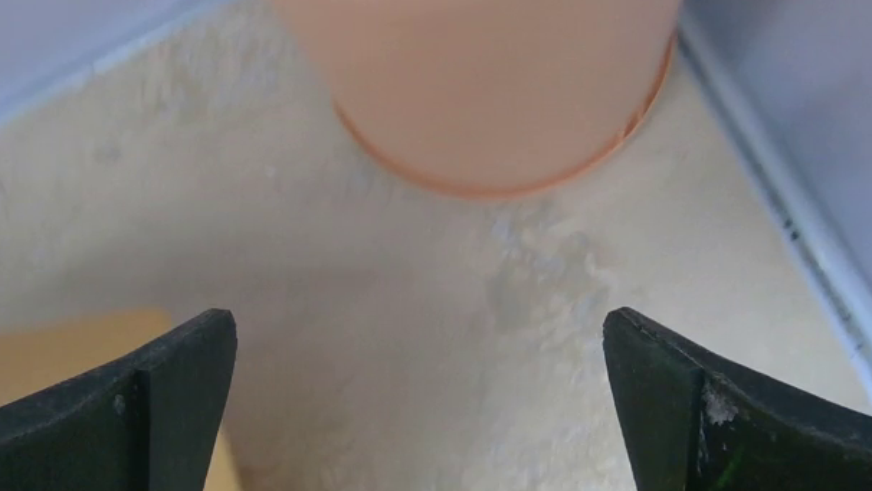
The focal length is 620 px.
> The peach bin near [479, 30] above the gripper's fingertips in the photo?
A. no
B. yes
B. yes
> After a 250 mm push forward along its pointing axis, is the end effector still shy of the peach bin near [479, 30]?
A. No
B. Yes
A. No
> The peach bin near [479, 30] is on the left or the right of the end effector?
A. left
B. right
B. right
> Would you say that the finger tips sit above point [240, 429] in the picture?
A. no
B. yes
B. yes
